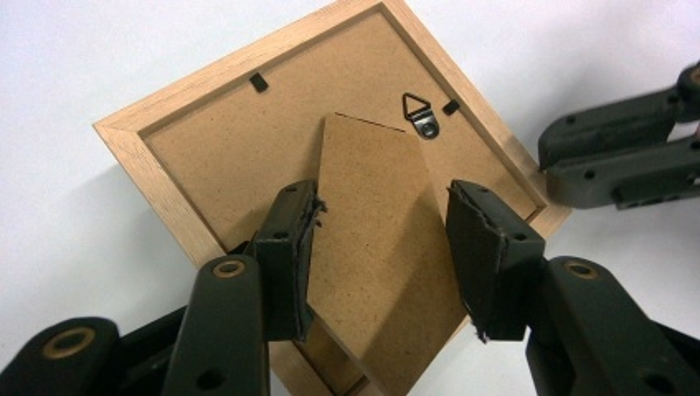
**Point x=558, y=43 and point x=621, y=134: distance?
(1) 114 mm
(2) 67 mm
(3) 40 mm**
1

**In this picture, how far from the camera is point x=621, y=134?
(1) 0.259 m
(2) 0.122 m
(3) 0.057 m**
2

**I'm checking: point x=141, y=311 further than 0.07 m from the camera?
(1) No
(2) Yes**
2

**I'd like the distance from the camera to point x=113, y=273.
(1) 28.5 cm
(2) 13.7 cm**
2

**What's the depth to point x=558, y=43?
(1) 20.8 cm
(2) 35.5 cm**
1

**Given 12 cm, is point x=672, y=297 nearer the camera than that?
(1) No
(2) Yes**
1

